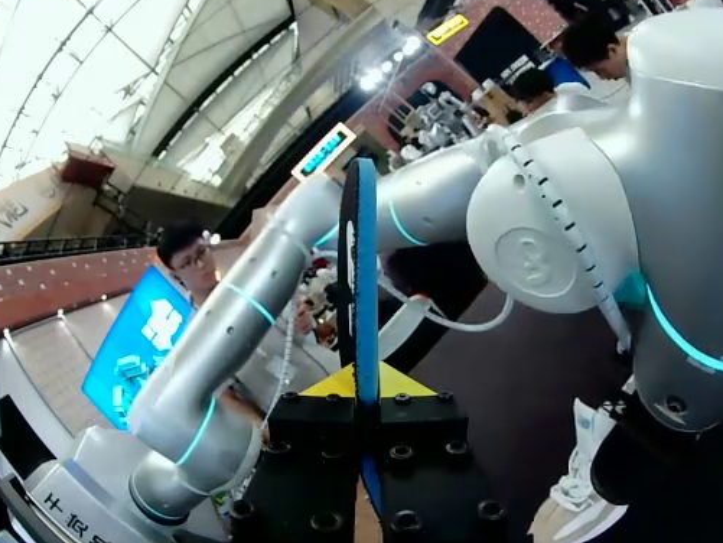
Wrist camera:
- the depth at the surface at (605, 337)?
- roughly 42.5 cm
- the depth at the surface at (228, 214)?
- roughly 732.8 cm
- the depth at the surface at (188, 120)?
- roughly 484.6 cm
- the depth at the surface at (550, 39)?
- roughly 409.5 cm
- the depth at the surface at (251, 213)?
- roughly 734.4 cm
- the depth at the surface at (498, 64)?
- roughly 459.3 cm
